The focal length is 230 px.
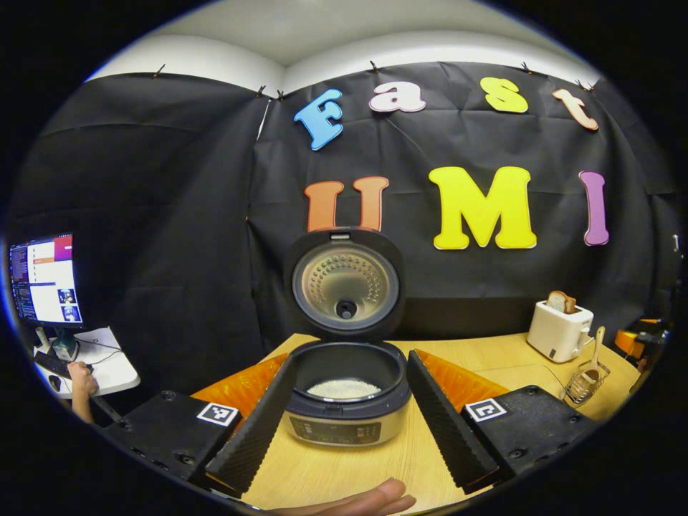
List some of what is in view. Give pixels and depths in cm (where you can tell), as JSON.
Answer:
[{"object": "boxy white toaster", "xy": [559, 330]}, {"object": "monitor", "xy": [45, 281]}, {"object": "round rice cooker", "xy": [345, 390]}, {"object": "pale wood-grain desk", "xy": [333, 473]}, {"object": "wire chopstick holder", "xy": [585, 385]}, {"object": "domed lid", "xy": [345, 281], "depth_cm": 39.6}]

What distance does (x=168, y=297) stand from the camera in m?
0.636

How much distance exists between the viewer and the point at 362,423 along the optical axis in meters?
0.199

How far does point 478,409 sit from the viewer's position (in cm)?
5.8

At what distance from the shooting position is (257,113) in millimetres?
903

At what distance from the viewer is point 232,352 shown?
79.7cm

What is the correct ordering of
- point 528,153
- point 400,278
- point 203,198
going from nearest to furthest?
point 400,278
point 528,153
point 203,198

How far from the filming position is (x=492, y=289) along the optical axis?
1.873 feet

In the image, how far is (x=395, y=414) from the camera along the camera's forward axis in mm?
212

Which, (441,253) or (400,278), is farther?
(441,253)

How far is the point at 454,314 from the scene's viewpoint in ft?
2.078

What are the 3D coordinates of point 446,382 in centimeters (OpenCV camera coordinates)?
(5.3, 7.5, 9.4)

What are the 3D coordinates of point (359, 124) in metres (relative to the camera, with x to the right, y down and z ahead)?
(0.055, -0.609, 0.763)

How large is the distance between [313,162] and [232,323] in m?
0.819

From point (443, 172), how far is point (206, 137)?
95.8 cm

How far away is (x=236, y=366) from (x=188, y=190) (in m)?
0.843

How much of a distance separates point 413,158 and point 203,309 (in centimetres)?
97.9

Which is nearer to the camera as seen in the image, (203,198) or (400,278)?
(400,278)
